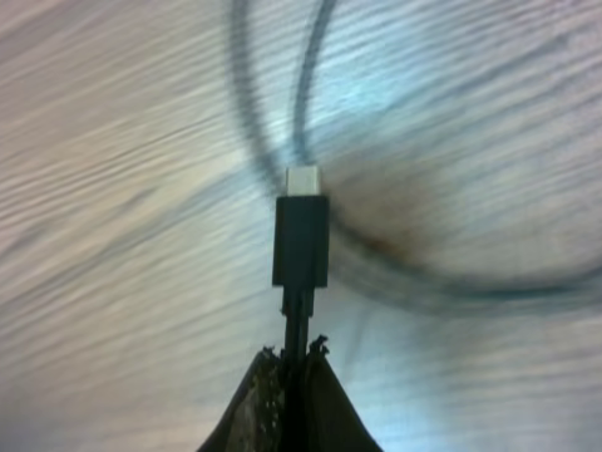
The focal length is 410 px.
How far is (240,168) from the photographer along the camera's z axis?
0.622 ft

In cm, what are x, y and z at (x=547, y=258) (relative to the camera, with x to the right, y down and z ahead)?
(10.8, 1.4, 17.7)

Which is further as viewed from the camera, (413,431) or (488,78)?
(413,431)

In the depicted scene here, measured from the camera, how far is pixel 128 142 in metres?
0.20

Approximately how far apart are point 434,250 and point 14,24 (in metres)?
0.23

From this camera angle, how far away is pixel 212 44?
182mm

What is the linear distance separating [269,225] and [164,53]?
0.303 feet

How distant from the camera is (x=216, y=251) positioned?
198 mm

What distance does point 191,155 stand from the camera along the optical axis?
0.630 ft

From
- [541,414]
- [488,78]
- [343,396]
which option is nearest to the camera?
[343,396]

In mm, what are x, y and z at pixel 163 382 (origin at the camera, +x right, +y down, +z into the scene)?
(-73, 83, 215)

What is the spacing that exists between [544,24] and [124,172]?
196mm

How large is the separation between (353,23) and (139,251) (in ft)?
0.48

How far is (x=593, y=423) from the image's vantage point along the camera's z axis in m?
0.19

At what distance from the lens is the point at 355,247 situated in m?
0.19

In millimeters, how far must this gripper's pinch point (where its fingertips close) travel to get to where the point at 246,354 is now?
118

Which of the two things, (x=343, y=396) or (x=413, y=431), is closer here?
(x=343, y=396)

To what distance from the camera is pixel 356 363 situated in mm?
198

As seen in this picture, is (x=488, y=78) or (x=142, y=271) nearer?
(x=488, y=78)

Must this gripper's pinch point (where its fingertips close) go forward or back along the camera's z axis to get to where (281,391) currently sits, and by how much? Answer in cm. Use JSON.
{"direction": "back", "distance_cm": 2.2}

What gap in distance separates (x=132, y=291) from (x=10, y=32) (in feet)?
0.46

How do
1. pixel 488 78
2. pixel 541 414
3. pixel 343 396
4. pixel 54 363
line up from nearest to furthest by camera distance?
pixel 343 396 < pixel 488 78 < pixel 541 414 < pixel 54 363

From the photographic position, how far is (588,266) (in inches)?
6.89

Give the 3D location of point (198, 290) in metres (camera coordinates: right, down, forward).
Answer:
(-0.051, 0.032, 0.203)

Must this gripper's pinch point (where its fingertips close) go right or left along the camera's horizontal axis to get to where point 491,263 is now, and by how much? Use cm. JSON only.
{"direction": "right", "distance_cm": 8.5}

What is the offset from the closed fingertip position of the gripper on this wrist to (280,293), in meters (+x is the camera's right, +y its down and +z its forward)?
(-0.010, -0.002, 0.102)

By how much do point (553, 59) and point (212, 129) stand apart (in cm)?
14.8
